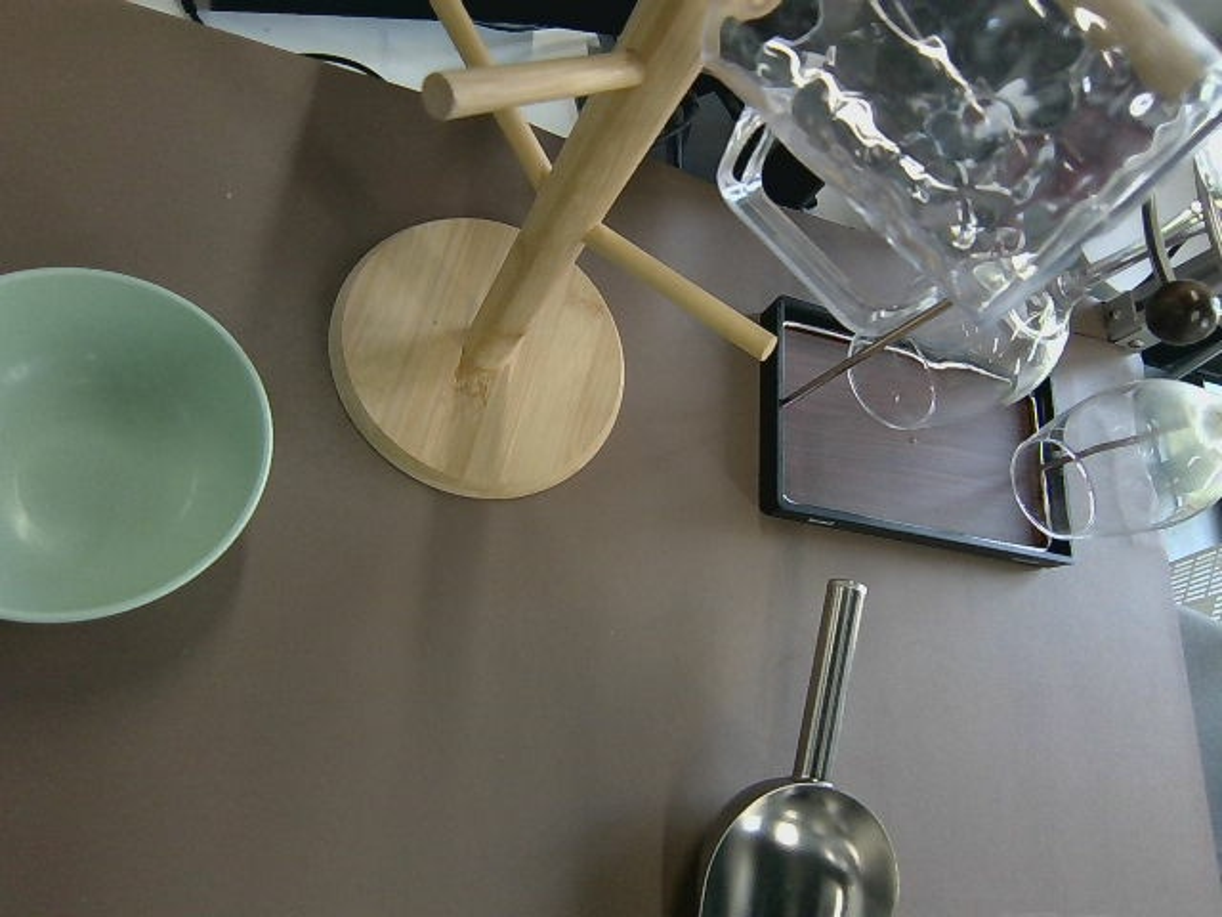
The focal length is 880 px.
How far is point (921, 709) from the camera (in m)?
0.484
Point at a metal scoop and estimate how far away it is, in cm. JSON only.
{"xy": [799, 849], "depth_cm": 40.5}
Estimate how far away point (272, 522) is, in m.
0.387
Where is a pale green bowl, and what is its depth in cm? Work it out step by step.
Pixel: (134, 402)
Edge pixels: (136, 279), (136, 606)
Size in the image = 606 - 279 = 327 px
Real size ≈ 12.7 cm
Distance = focal length · real size / size in the image = 880 · 12.7 / 327 = 34.2 cm
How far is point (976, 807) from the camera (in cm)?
47.7
